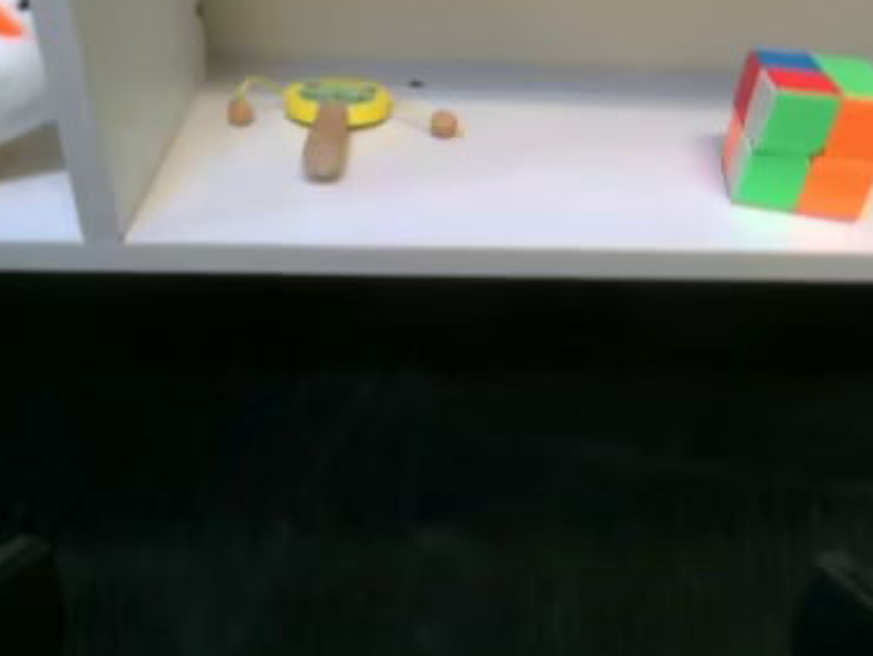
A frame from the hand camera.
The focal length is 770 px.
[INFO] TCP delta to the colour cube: Right 5.7 in; up 0.4 in; forward 8.6 in.
